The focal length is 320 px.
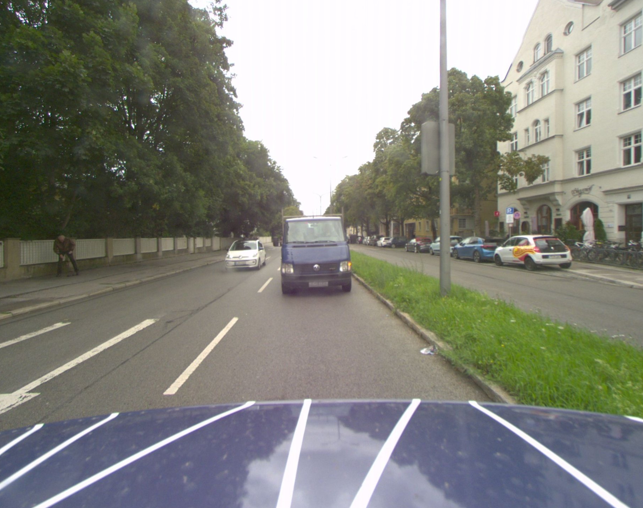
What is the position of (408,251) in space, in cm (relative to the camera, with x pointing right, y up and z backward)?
(855, 29, -3239)

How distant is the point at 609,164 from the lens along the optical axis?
21537 mm

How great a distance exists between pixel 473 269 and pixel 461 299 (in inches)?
454

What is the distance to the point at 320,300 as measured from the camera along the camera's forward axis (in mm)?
8508

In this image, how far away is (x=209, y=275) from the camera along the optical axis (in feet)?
49.0

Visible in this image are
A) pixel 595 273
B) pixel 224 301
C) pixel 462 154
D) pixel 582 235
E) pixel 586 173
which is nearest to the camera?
pixel 224 301

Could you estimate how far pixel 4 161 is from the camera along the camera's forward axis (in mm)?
9482

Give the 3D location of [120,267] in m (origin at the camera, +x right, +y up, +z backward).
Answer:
(-10.93, -0.71, -16.94)

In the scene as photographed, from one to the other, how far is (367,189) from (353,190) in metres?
2.74

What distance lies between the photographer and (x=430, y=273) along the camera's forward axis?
1409cm

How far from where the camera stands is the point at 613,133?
2114 cm

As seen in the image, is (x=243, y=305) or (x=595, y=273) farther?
(x=595, y=273)

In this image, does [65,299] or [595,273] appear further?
[595,273]

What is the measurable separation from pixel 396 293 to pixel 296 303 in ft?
8.02

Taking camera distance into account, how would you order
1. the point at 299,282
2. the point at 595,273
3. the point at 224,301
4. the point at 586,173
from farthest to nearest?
the point at 586,173 → the point at 595,273 → the point at 224,301 → the point at 299,282

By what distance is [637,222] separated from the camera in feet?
70.4

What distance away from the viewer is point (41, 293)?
9.53 meters

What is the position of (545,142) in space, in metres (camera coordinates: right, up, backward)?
(17.88, 9.01, -26.27)

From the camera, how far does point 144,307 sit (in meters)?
8.03

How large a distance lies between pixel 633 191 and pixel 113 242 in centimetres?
3020

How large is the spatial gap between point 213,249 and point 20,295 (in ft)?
82.5

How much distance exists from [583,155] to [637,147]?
4.04 metres

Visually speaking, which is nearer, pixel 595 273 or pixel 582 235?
pixel 595 273
